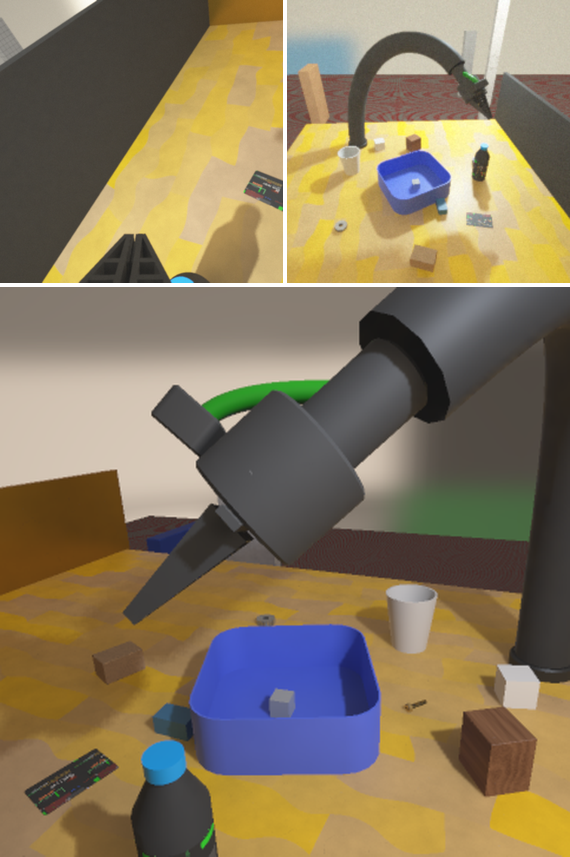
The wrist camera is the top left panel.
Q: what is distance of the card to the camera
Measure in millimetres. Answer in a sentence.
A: The card sits 365 mm from the camera.
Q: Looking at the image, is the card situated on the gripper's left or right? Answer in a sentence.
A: In the photo, the card is found to the right of the gripper.
